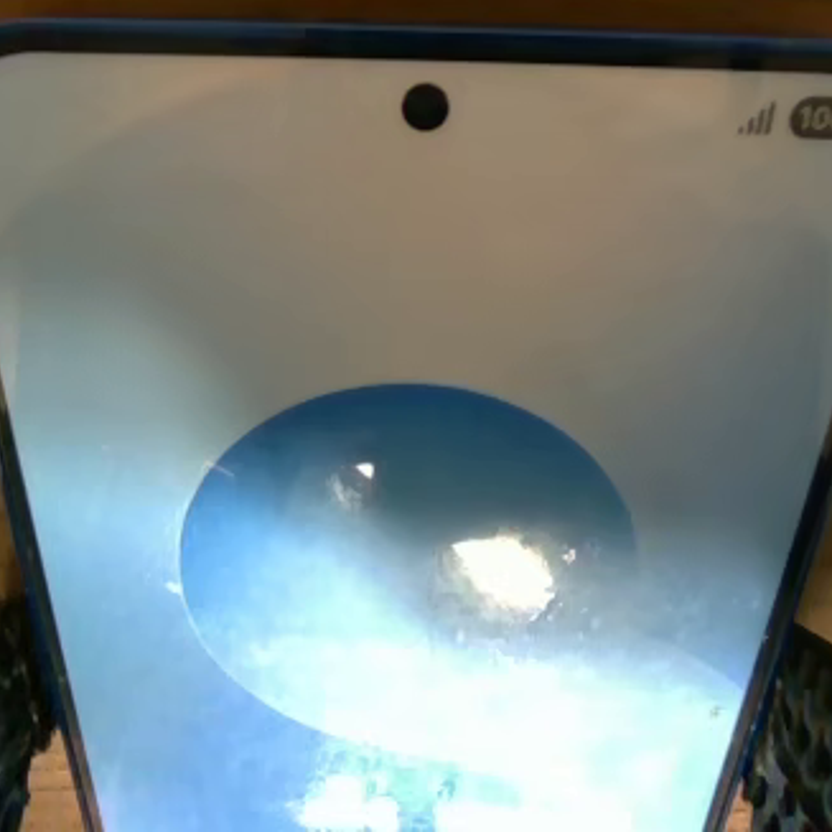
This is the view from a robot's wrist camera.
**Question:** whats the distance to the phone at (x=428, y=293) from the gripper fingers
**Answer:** 4.9 cm

